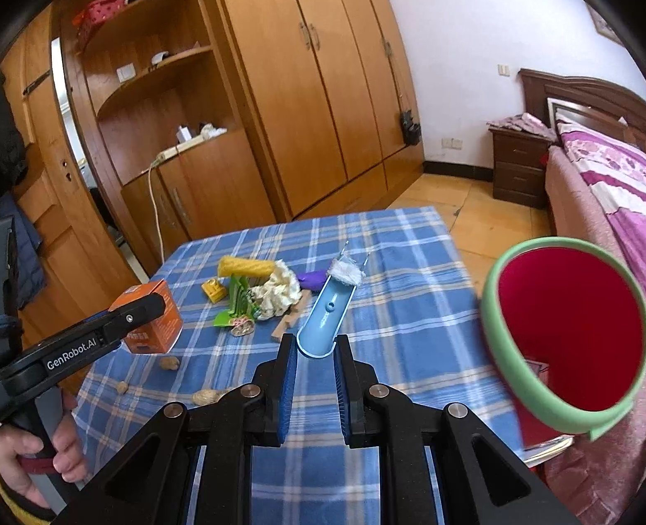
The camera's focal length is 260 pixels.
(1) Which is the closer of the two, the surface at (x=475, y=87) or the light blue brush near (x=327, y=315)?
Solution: the light blue brush near (x=327, y=315)
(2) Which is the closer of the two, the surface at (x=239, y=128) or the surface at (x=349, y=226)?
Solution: the surface at (x=349, y=226)
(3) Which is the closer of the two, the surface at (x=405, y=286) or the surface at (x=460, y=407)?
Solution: the surface at (x=460, y=407)
